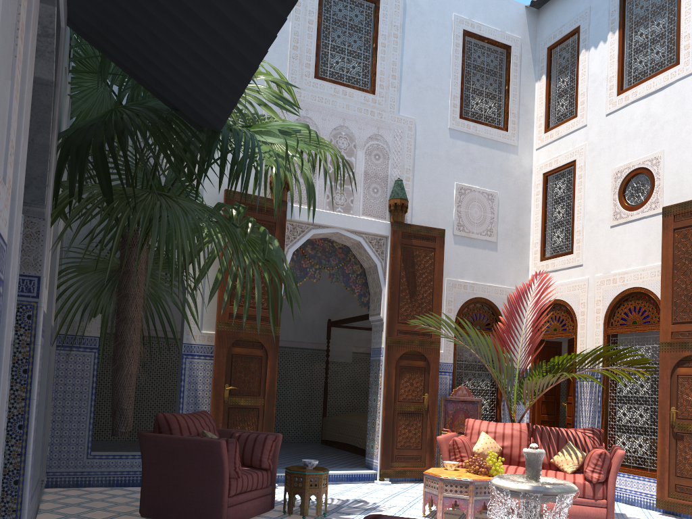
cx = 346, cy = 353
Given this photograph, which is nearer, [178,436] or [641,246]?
[178,436]

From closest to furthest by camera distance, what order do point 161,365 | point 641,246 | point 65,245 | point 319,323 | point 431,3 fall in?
point 65,245, point 641,246, point 431,3, point 161,365, point 319,323

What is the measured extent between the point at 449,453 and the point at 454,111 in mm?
3660

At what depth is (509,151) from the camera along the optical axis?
21.2 feet

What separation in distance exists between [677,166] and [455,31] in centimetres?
275

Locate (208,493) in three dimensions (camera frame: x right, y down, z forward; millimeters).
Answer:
(-824, 843, 3547)

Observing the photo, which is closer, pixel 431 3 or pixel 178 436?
pixel 178 436

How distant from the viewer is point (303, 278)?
5.74 metres

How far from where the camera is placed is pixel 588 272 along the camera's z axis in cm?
577

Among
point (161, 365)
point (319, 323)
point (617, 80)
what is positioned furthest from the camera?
point (319, 323)

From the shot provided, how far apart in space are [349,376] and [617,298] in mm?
4117

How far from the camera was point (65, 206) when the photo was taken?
2.73 metres

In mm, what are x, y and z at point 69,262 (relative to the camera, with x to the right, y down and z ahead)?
(-1997, -655, 4282)

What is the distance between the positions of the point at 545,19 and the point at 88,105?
516cm

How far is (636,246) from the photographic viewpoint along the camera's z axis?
5.28m

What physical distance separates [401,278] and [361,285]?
453 millimetres

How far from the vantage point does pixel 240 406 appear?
5072 mm

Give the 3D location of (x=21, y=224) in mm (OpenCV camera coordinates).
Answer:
(-835, -330, 1523)

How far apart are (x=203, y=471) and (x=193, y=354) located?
5.47 ft

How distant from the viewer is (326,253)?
584 cm

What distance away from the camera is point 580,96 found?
237 inches

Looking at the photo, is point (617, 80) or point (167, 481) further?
point (617, 80)

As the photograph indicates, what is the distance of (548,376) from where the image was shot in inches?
182
